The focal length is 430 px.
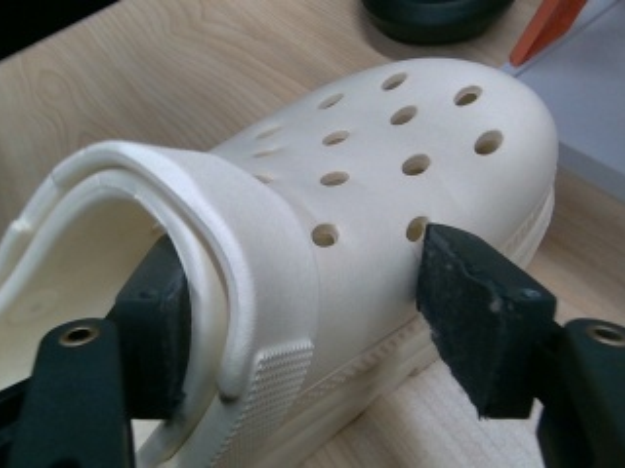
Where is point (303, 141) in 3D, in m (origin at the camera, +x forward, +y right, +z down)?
(0.136, -0.003, -0.030)

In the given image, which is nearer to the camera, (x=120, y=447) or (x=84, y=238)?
(x=120, y=447)

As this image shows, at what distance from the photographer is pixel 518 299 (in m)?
0.070

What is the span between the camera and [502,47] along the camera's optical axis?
0.241 m

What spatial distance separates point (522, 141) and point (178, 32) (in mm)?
270

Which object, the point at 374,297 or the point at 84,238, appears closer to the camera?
the point at 374,297

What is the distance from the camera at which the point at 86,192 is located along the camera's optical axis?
0.328 ft

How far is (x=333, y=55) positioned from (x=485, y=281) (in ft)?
0.716

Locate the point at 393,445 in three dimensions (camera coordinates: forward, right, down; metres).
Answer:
(0.140, 0.026, 0.069)

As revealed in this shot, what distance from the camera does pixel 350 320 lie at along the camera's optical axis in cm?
9.2

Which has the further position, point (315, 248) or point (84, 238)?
point (84, 238)

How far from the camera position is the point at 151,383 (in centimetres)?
7.0

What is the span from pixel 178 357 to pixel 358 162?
74 millimetres

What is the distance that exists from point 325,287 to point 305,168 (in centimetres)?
4.3

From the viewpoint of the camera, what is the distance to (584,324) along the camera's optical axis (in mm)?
71

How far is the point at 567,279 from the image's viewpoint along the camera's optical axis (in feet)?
0.537

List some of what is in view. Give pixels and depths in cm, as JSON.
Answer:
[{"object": "heel strap", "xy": [247, 242], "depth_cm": 8.0}]

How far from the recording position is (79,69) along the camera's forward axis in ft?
0.976
